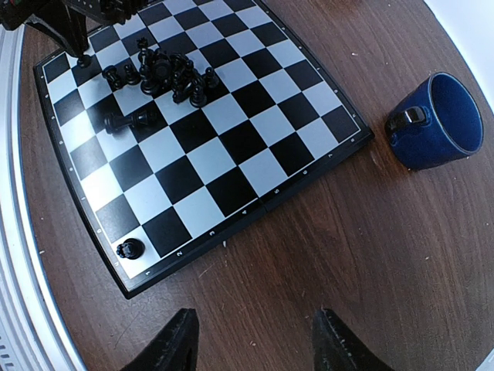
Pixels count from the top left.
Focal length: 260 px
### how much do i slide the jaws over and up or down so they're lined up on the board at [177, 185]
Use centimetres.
Correction is 6.3 centimetres to the left and 0.1 centimetres up.

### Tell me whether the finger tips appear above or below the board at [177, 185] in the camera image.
The finger tips appear below the board at [177, 185] in the camera image.

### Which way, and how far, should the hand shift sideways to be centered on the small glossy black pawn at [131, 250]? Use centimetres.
Close to 9.8 centimetres to the left.

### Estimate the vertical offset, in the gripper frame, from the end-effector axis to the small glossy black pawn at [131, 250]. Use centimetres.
In the gripper's own frame, the vertical correction needed to align with the small glossy black pawn at [131, 250] is 3.9 centimetres down.

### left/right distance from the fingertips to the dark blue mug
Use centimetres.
16.2 centimetres to the right, approximately.

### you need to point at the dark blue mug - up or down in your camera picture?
Should be up.

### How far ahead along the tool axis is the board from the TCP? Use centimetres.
13.0 centimetres from the fingertips.

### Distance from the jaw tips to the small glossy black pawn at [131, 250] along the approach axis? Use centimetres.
Something like 9.1 centimetres.

